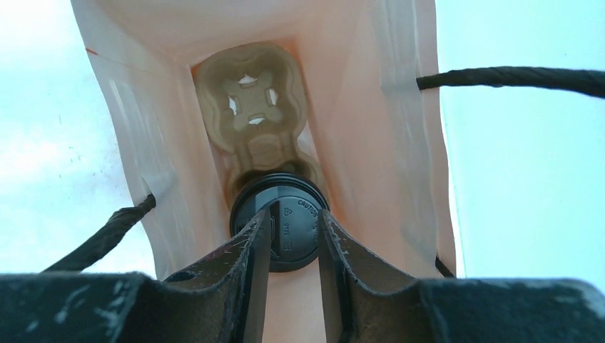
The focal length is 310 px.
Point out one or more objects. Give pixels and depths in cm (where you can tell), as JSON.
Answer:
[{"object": "brown pulp carrier", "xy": [250, 107], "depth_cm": 27.6}, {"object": "bag", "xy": [371, 128]}]

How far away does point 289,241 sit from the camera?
26.1 cm

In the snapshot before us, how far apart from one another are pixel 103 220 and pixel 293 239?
19.1cm

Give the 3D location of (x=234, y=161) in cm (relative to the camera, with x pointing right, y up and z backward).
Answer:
(-6.3, 1.1, -28.3)

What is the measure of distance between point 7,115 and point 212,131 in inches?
6.78

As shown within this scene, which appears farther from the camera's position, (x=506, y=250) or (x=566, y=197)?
(x=506, y=250)

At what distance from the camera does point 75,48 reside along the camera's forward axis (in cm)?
28.3

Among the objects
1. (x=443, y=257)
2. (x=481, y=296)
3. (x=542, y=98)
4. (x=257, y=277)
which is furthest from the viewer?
(x=542, y=98)

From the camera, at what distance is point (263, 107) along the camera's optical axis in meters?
0.277

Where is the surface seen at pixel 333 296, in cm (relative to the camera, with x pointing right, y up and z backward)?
(0.8, -3.3, -8.3)

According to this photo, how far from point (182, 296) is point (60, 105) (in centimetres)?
32.3

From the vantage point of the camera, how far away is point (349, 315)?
2.36 inches

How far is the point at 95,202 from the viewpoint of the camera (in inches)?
11.61

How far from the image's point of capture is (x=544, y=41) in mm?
474

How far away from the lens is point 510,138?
55.1cm

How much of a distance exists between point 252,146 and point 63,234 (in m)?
0.192

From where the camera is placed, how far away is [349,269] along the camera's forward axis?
0.080m

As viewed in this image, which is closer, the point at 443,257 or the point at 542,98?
the point at 443,257
